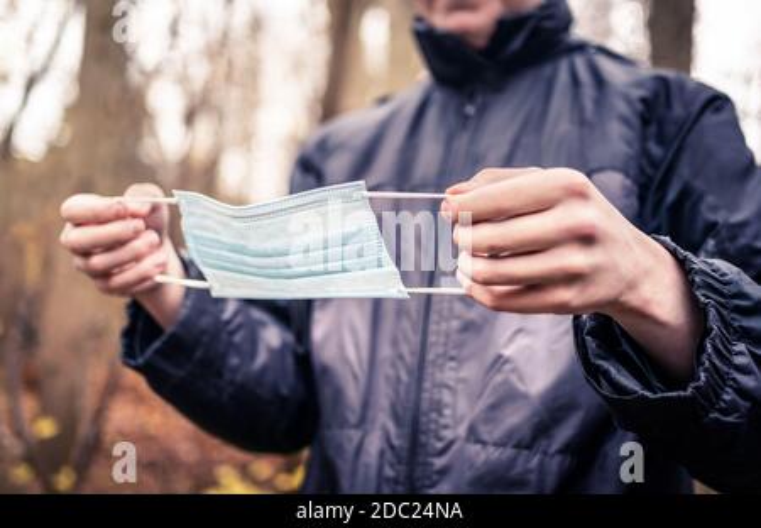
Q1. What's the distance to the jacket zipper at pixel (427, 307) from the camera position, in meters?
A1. 1.067 m

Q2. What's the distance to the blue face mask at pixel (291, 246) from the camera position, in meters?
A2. 0.860 m

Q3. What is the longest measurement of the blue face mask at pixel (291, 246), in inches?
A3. 6.6 in

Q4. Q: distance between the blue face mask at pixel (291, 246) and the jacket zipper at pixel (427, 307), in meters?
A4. 0.246 m

